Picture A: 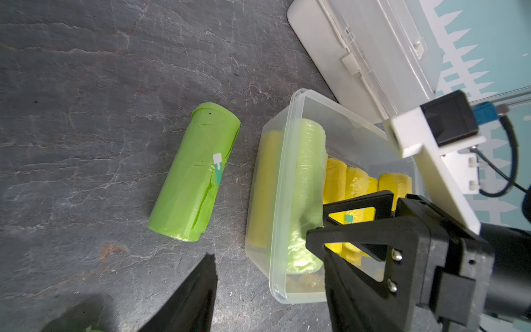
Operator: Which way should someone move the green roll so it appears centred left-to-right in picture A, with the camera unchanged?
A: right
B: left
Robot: A: right
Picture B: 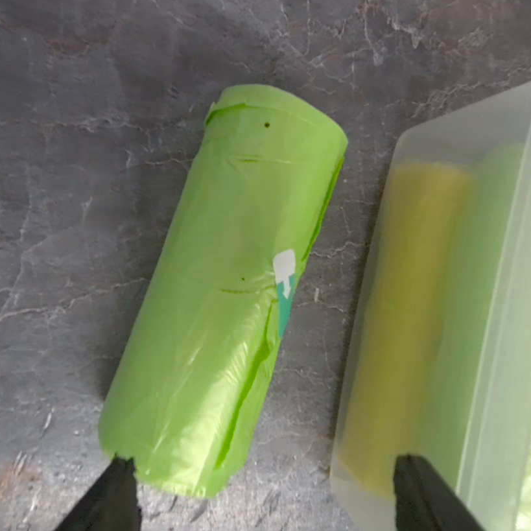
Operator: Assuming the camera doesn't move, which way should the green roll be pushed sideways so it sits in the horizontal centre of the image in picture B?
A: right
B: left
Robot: A: right
